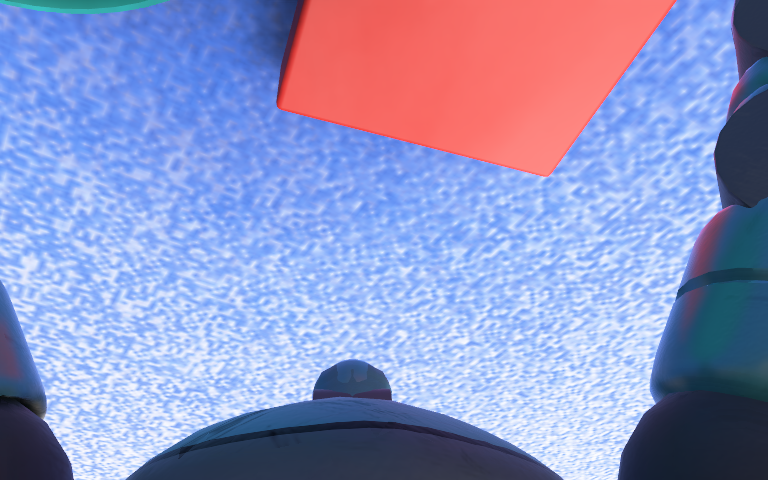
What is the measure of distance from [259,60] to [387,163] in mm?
57

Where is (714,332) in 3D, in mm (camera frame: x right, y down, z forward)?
(33, 9, 63)

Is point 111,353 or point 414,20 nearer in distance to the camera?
point 414,20

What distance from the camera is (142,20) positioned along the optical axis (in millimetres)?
179

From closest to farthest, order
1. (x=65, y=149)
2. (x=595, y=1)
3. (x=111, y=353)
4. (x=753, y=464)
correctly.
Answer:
1. (x=753, y=464)
2. (x=595, y=1)
3. (x=65, y=149)
4. (x=111, y=353)

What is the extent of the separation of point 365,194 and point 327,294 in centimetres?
6.3

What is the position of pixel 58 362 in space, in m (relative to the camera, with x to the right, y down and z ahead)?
(-0.160, 0.060, 0.310)

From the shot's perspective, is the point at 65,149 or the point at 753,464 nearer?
the point at 753,464

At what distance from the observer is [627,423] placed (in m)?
0.384

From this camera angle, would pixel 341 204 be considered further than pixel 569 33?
Yes

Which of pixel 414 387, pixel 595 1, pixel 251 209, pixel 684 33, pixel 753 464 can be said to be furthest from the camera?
pixel 414 387

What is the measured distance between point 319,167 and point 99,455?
0.912 feet

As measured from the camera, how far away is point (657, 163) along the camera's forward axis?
226 mm

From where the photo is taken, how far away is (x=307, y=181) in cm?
22.7

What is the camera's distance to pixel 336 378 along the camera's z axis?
0.175 meters

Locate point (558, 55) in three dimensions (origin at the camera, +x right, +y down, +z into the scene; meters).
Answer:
(0.046, -0.049, 0.167)

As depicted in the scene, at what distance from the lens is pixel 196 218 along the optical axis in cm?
23.9

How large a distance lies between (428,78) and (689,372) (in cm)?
12.3

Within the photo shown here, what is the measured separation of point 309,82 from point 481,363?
7.89 inches

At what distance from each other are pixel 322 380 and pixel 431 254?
3.77 inches

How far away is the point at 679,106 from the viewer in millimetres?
208

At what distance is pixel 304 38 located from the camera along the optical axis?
0.160 metres

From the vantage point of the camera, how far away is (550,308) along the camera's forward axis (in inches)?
11.45
